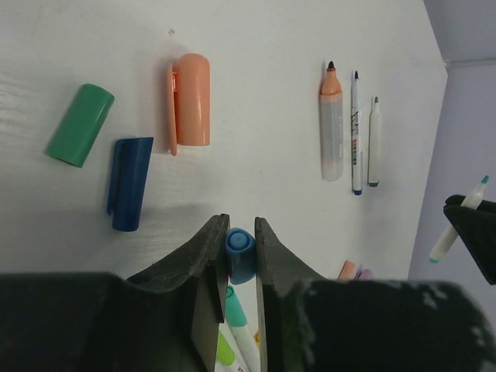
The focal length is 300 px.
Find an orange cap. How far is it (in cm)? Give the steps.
Location: (188, 84)
Opposite edges: (188, 54), (188, 145)
Span in pixels = 145 - 54 = 91 px
True span ≈ 3.9 cm
Distance from the camera = focal length · true span / span in pixels = 300 · 3.9 / 91 = 12.9 cm
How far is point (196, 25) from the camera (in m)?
0.150
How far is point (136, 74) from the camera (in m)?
0.131
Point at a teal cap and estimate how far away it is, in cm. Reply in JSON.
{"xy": [235, 314], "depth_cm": 20.2}
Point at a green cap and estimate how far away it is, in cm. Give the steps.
Location: (71, 143)
Opposite edges: (63, 160), (98, 87)
Span in pixels = √((98 - 63)² + (160 - 87)²) = 81 px
True span ≈ 3.0 cm
Distance from the camera = focal length · true span / span in pixels = 300 · 3.0 / 81 = 11.1 cm
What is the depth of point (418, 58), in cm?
47.3
